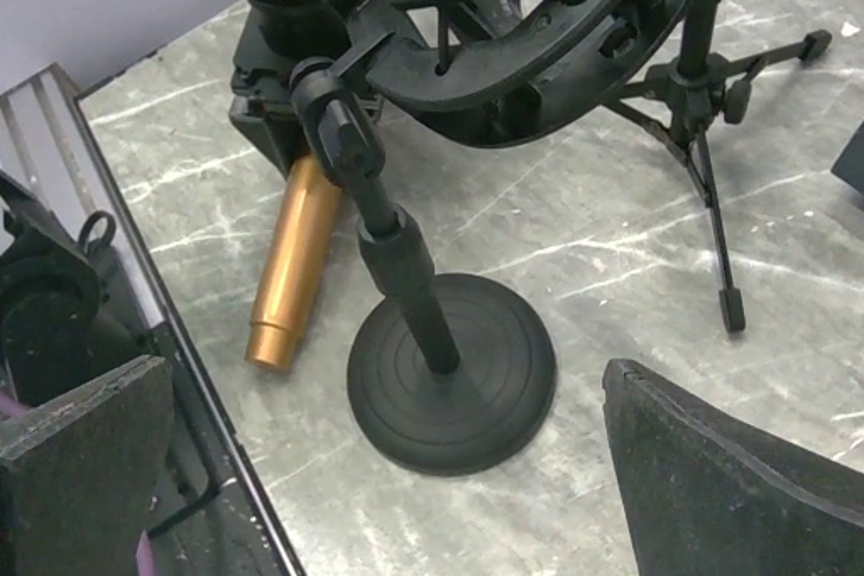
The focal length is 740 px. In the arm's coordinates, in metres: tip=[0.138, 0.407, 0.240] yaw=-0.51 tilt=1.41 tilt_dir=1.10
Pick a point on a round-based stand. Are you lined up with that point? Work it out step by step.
Round-based stand: at (455, 419)
Spot straight below the gripper: (519, 563)
Gap right in the image ~ -0.026 m
Gap up in the image ~ 0.067 m
Image right, in the arm's axes = (cos(yaw), sin(yaw)) = (cos(-0.51), sin(-0.51)) = (0.873, -0.488)
Image up, in the arm's axes = (-sin(yaw), cos(yaw)) = (0.488, 0.873)
Move = gap right * image right + gap up * image up = -0.026 * (0.873, -0.488) + 0.067 * (0.488, 0.873) = (0.010, 0.071) m
Goal = tip + move = (0.138, 0.407) + (0.010, 0.071) = (0.148, 0.478) m
Length of the move = sqrt(0.010**2 + 0.071**2) = 0.072 m
Lined up (within 0.02 m)? 0.072 >= 0.02, so no
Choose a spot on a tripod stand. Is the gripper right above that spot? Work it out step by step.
Tripod stand: at (685, 81)
Spot straight below the gripper: (519, 563)
Gap right in the image ~ 0.106 m
Gap up in the image ~ 0.208 m
Image right, in the arm's axes = (cos(yaw), sin(yaw)) = (cos(-0.51), sin(-0.51)) = (0.873, -0.488)
Image up, in the arm's axes = (-sin(yaw), cos(yaw)) = (0.488, 0.873)
Move = gap right * image right + gap up * image up = 0.106 * (0.873, -0.488) + 0.208 * (0.488, 0.873) = (0.194, 0.130) m
Goal = tip + move = (0.138, 0.407) + (0.194, 0.130) = (0.332, 0.537) m
Length of the move = sqrt(0.194**2 + 0.130**2) = 0.234 m
Lined up (within 0.02 m)? 0.234 >= 0.02, so no
